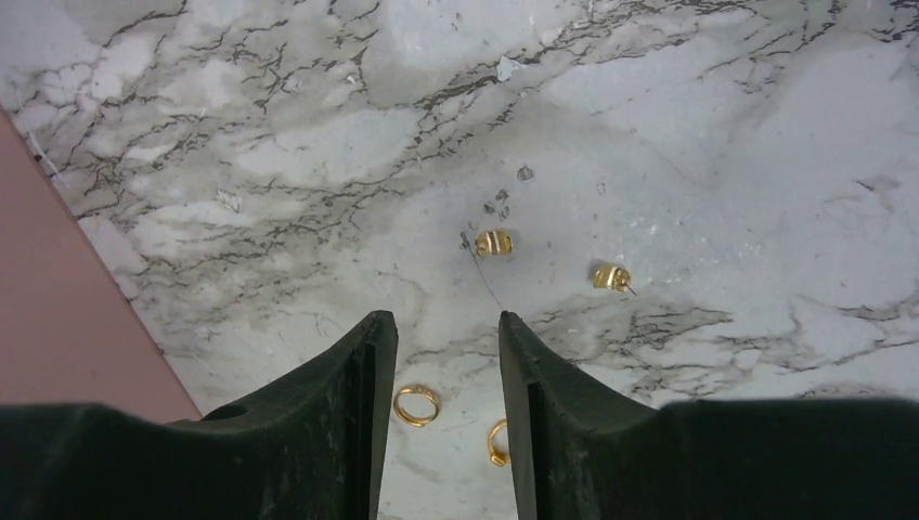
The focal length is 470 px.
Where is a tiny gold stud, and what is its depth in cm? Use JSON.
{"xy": [492, 241], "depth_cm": 18.5}
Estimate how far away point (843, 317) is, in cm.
18.2
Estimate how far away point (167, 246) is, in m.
0.203
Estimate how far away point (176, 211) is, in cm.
19.7
